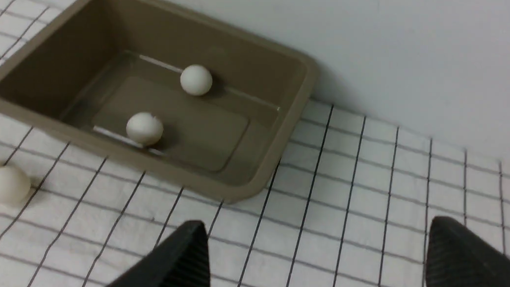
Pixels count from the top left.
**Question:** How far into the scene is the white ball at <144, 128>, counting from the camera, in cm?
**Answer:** 52 cm

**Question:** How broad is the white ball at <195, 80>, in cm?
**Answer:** 4 cm

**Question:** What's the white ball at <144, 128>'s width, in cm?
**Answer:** 4 cm

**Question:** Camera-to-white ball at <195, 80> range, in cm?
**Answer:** 57 cm

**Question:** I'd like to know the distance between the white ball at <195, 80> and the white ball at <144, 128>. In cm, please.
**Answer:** 10 cm

